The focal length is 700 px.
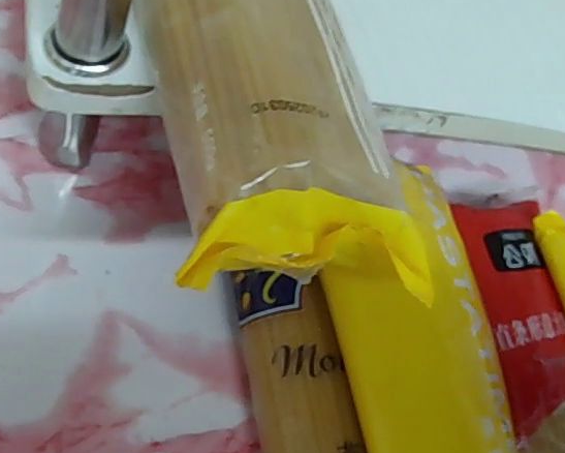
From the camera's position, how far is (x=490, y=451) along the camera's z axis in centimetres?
23.7

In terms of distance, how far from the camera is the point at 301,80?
217mm

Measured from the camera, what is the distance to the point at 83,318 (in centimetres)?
25.5

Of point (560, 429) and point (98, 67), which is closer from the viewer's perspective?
point (98, 67)

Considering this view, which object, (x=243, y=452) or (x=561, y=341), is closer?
(x=243, y=452)

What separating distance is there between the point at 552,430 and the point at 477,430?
6.4 cm

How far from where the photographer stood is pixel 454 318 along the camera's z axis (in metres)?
0.26

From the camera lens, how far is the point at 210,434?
0.25 meters

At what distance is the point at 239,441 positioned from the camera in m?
0.26

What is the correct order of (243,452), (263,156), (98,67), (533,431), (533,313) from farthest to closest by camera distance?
(533,313) > (533,431) > (243,452) > (98,67) > (263,156)

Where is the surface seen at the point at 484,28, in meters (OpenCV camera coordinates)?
(0.109, -0.105, 0.345)

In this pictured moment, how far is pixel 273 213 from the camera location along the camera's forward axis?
192mm

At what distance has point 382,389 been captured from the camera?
239 millimetres

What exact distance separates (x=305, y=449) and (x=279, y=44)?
0.14 metres

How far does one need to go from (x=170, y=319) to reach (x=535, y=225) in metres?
0.18

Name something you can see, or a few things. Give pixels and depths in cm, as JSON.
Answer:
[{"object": "spaghetti packs", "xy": [439, 421], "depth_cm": 23.6}]

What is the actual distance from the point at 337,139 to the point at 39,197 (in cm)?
13.2

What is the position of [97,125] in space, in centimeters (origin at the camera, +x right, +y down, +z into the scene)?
(-7.3, -4.1, 27.3)
